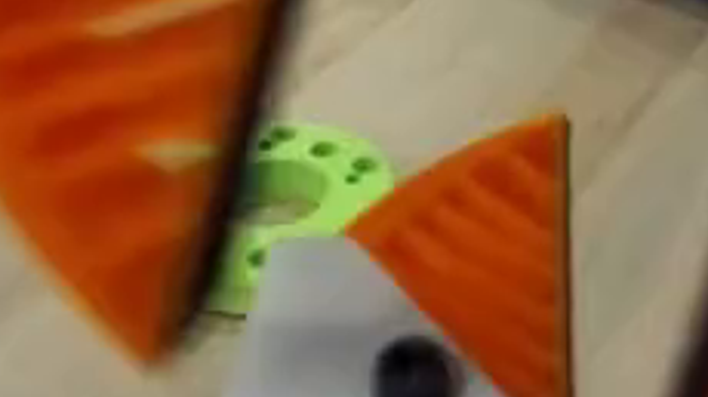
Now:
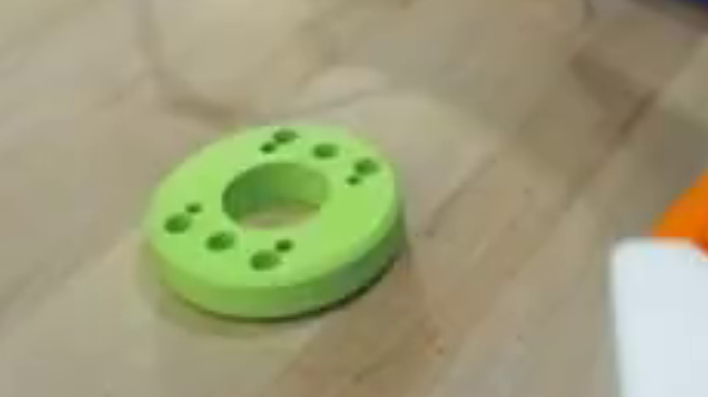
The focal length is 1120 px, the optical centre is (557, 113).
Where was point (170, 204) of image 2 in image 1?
hidden
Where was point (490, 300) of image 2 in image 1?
hidden
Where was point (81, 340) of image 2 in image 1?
[79, 337]
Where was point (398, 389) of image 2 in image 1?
hidden
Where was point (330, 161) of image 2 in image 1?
[328, 159]
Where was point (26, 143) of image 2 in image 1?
hidden
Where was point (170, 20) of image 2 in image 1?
hidden
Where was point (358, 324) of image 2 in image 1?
hidden
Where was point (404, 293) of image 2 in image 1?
hidden
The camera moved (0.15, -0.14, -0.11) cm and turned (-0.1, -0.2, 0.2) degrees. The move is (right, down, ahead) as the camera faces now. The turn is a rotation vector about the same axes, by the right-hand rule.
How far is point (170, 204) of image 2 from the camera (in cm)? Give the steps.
In image 1: hidden, so can't triangulate
Depth ~ 39.8 cm
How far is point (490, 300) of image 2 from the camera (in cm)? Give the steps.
In image 1: hidden, so can't triangulate
Depth ~ 39.2 cm
